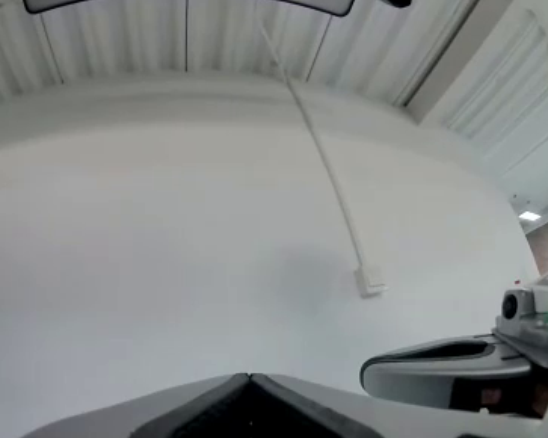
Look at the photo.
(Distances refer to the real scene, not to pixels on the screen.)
[request] I want to know how far the point at (340, 228) is from the point at (409, 260).
[reply] 26.3 centimeters
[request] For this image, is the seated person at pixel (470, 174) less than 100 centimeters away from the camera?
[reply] No seated person in view, so I can't say.
[request] How far is the point at (397, 227) from me, looking through this camera?
[reply] 75.2 centimeters
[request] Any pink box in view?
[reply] no
[request] Locate a plain white wall with one point.
[reply] (73, 254)
